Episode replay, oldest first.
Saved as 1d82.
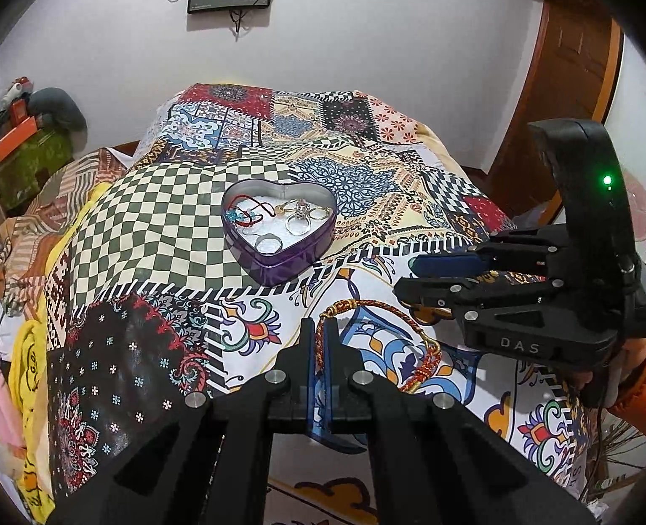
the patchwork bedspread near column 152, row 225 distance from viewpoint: 19.8 cm
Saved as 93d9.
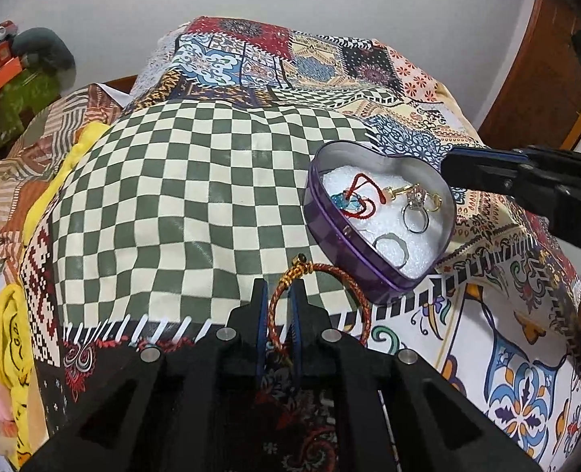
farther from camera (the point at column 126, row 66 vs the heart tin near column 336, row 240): The point at column 126, row 66
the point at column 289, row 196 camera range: 16.2 cm
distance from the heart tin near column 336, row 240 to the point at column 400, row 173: 7.8 cm
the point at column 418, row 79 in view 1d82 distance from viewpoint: 123.7 cm
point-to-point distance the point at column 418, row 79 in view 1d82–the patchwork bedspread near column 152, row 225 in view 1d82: 169.2 cm
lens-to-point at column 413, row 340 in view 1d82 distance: 14.4 cm
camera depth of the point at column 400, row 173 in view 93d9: 16.1 cm
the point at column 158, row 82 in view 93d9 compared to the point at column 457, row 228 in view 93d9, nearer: The point at column 457, row 228 in view 93d9
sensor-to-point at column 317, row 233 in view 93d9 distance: 14.4 cm
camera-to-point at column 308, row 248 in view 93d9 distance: 14.7 cm
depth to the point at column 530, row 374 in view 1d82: 11.5 cm
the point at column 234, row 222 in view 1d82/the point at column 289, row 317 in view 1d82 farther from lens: The point at column 234, row 222 in view 1d82
